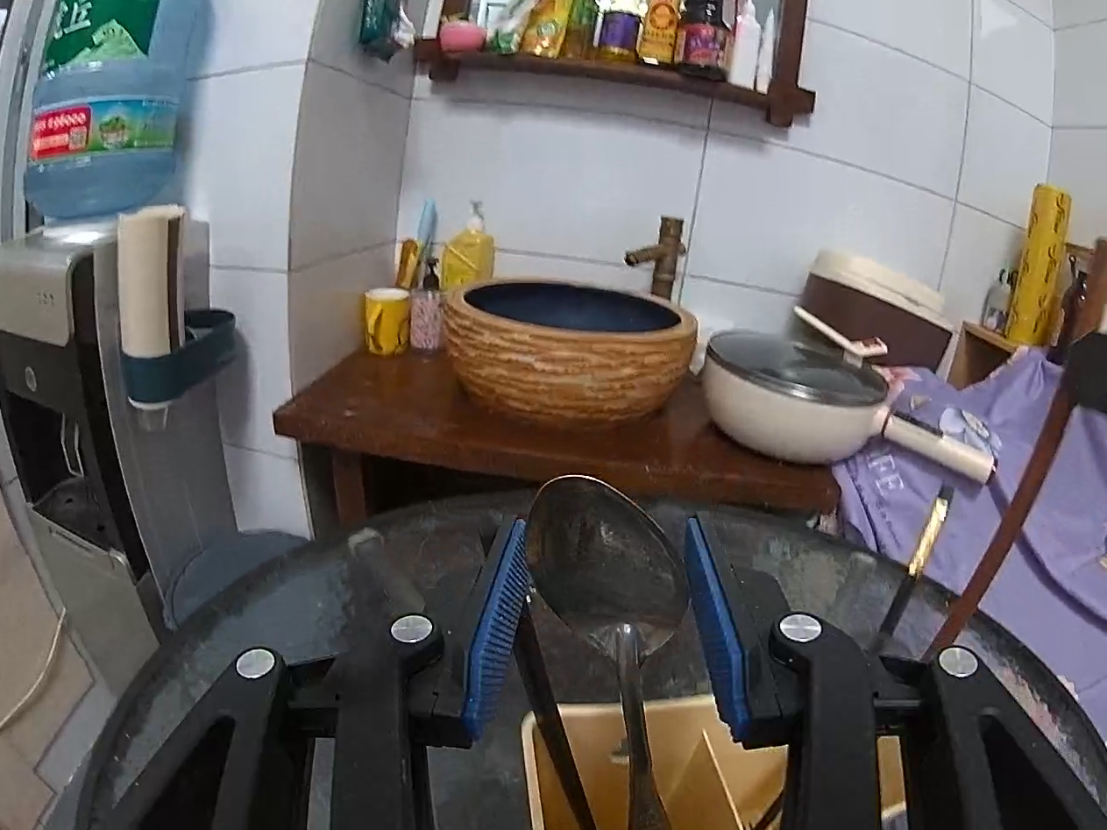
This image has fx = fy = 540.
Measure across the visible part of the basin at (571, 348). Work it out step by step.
Actual span ≈ 34.6 cm
Edge pixels: (443, 340), (688, 370)
Span in the image = √((688 − 443)² + (370 − 340)²) = 247 px
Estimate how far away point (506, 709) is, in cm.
31.4
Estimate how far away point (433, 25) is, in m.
0.856
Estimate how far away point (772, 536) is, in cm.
55.9
